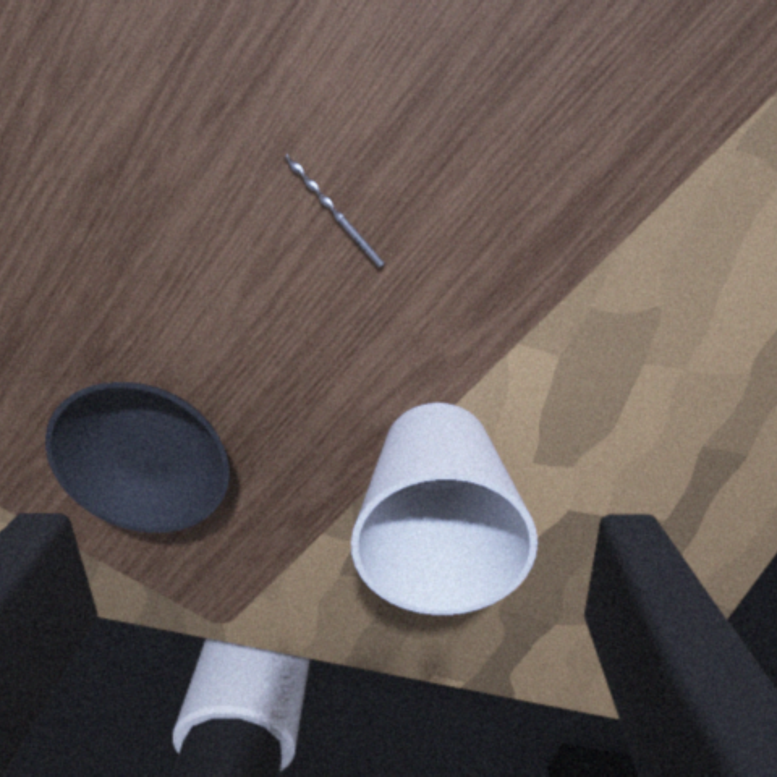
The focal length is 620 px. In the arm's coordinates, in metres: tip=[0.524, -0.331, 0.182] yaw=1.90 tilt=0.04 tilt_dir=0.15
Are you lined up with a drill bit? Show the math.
Drill bit: pixel (337, 214)
Where the gripper would land: (386, 216)
Gap right in the image ≈ -0.023 m
Gap up in the image ≈ 0.001 m
Image right, in the arm's axes = (cos(yaw), sin(yaw)) = (cos(1.90), sin(1.90)) = (-0.323, 0.946)
Image up, in the arm's axes = (-sin(yaw), cos(yaw)) = (-0.946, -0.323)
Move = gap right × image right + gap up × image up = -0.023 × (-0.323, 0.946) + 0.001 × (-0.946, -0.323) = (0.006, -0.022) m
Target = tip + move = (0.524, -0.331) + (0.006, -0.022) = (0.530, -0.353) m
Distance to move = √(0.006² + (-0.022)²) = 0.023 m
Lined up (within 0.02 m)? 0.023 ≥ 0.02, so no
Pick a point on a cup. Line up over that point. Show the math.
Cup: pixel (442, 520)
Where the gripper would land: (386, 216)
Gap right in the image ≈ 0.029 m
Gap up in the image ≈ -0.160 m
Image right, in the arm's axes = (cos(yaw), sin(yaw)) = (cos(1.90), sin(1.90)) = (-0.323, 0.946)
Image up, in the arm's axes = (-sin(yaw), cos(yaw)) = (-0.946, -0.323)
Move = gap right × image right + gap up × image up = 0.029 × (-0.323, 0.946) + (-0.160) × (-0.946, -0.323) = (0.142, 0.079) m
Target = tip + move = (0.524, -0.331) + (0.142, 0.079) = (0.666, -0.252) m
Distance to move = √(0.142² + 0.079²) = 0.162 m
Already lined up (within 0.02 m)? 0.162 ≥ 0.02, so no
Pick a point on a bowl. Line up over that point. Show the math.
Bowl: pixel (136, 457)
Where the gripper would land: (386, 216)
Gap right in the image ≈ -0.145 m
Gap up in the image ≈ -0.134 m
Image right, in the arm's axes = (cos(yaw), sin(yaw)) = (cos(1.90), sin(1.90)) = (-0.323, 0.946)
Image up, in the arm's axes = (-sin(yaw), cos(yaw)) = (-0.946, -0.323)
Move = gap right × image right + gap up × image up = -0.145 × (-0.323, 0.946) + (-0.134) × (-0.946, -0.323) = (0.174, -0.094) m
Target = tip + move = (0.524, -0.331) + (0.174, -0.094) = (0.698, -0.425) m
Distance to move = √(0.174² + (-0.094)²) = 0.198 m
Already lined up (within 0.02 m)? 0.198 ≥ 0.02, so no
